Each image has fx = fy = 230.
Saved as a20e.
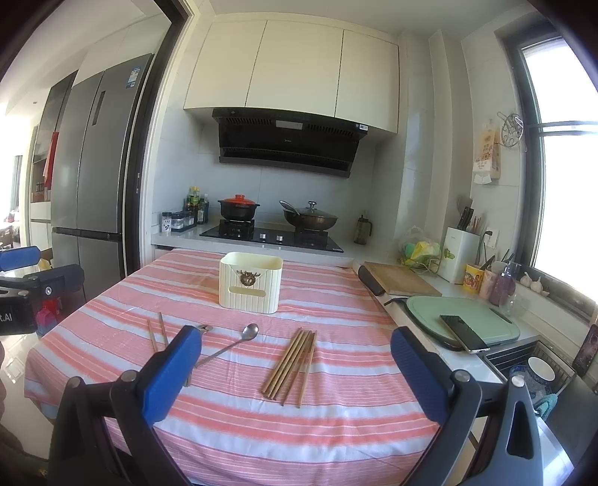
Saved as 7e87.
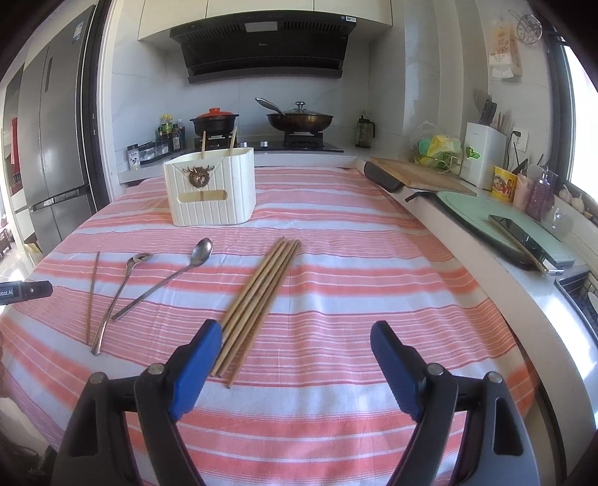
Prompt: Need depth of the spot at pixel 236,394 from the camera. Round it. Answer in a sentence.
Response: Seen from the camera, the spot at pixel 236,394 lies at a depth of 15 cm.

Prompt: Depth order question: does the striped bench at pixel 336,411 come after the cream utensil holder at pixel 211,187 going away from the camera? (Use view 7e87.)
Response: No

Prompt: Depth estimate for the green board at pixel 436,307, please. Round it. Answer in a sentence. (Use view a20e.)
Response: The camera sees the green board at pixel 436,307 at a depth of 57 cm.

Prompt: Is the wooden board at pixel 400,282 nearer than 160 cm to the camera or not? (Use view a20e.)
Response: Yes

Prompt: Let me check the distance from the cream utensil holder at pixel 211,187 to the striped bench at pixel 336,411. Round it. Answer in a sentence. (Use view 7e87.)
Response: The Euclidean distance from the cream utensil holder at pixel 211,187 to the striped bench at pixel 336,411 measures 36 cm.

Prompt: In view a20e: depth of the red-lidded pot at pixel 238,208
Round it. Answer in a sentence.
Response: The red-lidded pot at pixel 238,208 appears at a camera distance of 123 cm.

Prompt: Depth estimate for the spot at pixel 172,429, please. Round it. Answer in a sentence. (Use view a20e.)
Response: From the look of it, the spot at pixel 172,429 is 22 cm from the camera.

